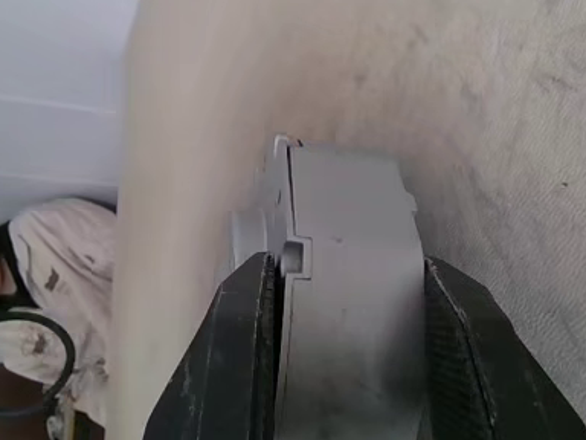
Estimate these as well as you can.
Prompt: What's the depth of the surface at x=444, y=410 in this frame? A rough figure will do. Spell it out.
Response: eighty-two millimetres

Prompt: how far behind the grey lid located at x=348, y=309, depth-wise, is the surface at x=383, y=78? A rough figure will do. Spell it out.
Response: sixty-four millimetres

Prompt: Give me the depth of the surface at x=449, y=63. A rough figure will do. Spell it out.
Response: one hundred twenty-seven millimetres

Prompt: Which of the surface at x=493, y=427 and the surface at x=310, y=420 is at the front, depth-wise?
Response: the surface at x=493, y=427

